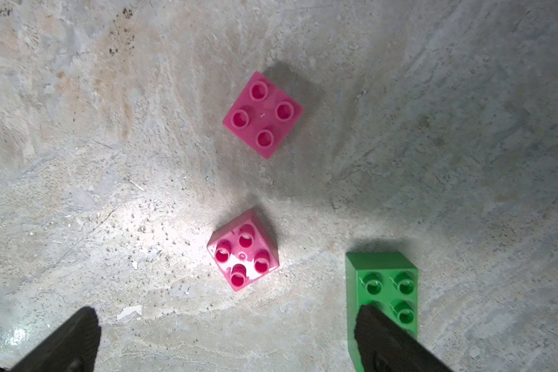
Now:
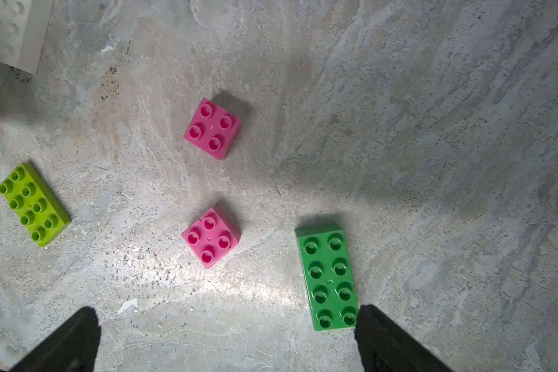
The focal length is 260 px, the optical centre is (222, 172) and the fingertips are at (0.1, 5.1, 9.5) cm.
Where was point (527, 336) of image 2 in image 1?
out of view
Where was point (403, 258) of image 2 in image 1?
[474, 303]
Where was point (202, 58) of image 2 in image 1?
[254, 12]
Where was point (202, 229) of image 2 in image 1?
[234, 244]
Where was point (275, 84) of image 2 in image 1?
[352, 63]
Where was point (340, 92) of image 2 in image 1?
[439, 87]
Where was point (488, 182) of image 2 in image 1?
out of view
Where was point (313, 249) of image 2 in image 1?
[376, 288]
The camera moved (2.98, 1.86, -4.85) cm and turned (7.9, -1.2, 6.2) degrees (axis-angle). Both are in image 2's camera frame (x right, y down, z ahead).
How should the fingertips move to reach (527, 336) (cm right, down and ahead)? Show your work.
Same point in image 1: out of view, so can't triangulate
Estimated depth ≈ 18.2 cm
Right of the camera ≈ 21.4 cm
Down from the camera ≈ 10.8 cm
Offset = (right, down, depth) - fingertips = (21.4, 10.8, 18.2) - (0.1, 5.1, 9.5) = (21.3, 5.7, 8.7) cm
Is that point where the fingertips would close? no
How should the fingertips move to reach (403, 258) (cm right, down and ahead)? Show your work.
Same point in image 1: (474, 303)
Lens distortion: small
Without the rotation = (474, 303) rotated by (-7.9, 1.2, -6.2) degrees = (521, 323)
Disparity in x = 521 - 403 = 118 px
Pixels from centre = 521 - 222 = 299 px
Depth = (focal length × move right - pixels from centre × move ahead) / disparity = (260 × 2.98 - 299 × (-4.85)) / 118 = (774.8 - (-1450.15)) / 118 = 2224.95 / 118 = 18.9 cm
Right of the camera ≈ 13.2 cm
Down from the camera ≈ 5.8 cm
Offset = (right, down, depth) - fingertips = (13.2, 5.8, 18.9) - (0.1, 5.1, 9.5) = (13.1, 0.7, 9.4) cm
Is that point where the fingertips would close? no
